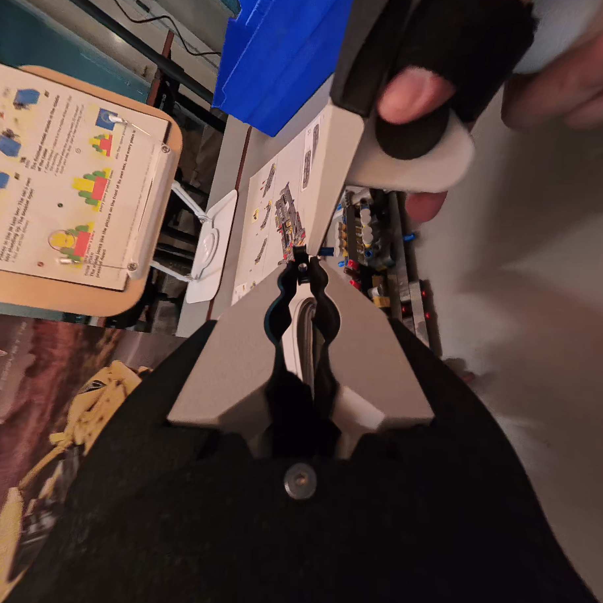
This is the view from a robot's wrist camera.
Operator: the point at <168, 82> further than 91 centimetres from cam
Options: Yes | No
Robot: Yes
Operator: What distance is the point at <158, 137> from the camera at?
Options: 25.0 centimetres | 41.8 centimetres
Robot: 41.8 centimetres
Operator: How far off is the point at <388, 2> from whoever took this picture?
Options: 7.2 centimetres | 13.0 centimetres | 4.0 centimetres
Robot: 7.2 centimetres
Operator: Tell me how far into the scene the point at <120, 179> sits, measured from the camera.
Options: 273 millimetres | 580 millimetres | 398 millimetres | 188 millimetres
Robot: 398 millimetres
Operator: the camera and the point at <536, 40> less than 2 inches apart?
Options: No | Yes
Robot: No
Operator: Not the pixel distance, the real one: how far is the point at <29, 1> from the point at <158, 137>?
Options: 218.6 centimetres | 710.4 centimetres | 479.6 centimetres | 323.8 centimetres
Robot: 479.6 centimetres
